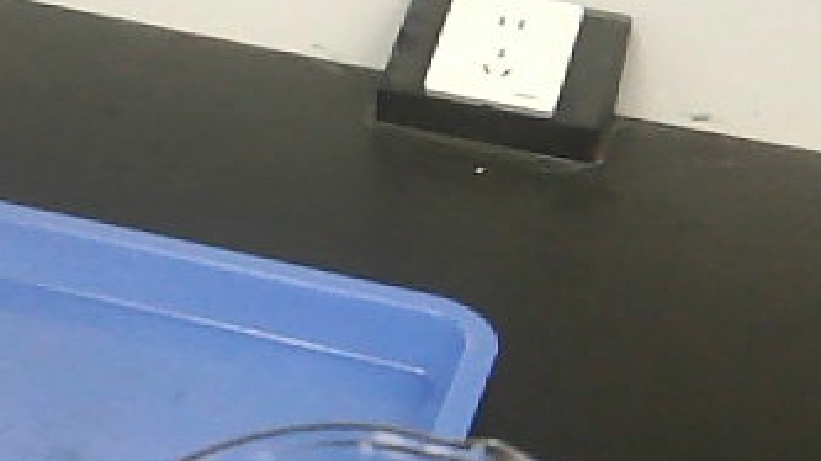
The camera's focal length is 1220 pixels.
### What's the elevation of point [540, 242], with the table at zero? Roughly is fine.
It's 0 centimeters up.

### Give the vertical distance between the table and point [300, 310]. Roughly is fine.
It's 2 centimeters up.

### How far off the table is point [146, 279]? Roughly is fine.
Its height is 2 centimeters.

